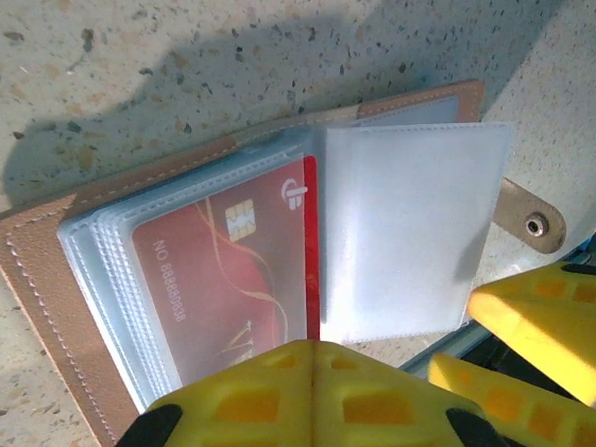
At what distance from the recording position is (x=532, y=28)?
19.6cm

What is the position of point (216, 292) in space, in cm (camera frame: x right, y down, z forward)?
(-2.3, 1.9, 11.5)

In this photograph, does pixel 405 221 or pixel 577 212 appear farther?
pixel 577 212

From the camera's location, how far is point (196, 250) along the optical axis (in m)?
0.105

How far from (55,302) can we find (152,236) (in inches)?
1.05

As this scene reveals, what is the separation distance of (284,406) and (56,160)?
0.223 ft

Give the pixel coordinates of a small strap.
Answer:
[531, 218]

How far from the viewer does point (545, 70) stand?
227 mm

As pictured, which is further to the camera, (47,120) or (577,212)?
(577,212)

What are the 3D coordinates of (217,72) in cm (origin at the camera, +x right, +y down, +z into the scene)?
(-2.0, -3.7, 10.2)

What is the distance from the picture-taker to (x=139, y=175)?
0.323 ft

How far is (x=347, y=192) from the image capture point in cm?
13.5

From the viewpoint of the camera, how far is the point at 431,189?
0.136 meters

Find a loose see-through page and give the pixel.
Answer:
(408, 234)

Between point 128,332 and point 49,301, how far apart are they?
0.020 metres

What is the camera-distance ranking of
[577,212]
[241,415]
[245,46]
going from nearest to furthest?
[241,415]
[245,46]
[577,212]

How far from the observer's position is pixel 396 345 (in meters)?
0.260

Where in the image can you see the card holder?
[26,276]

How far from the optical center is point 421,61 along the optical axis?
0.496 feet

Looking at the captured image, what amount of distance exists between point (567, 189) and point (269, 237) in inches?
14.23
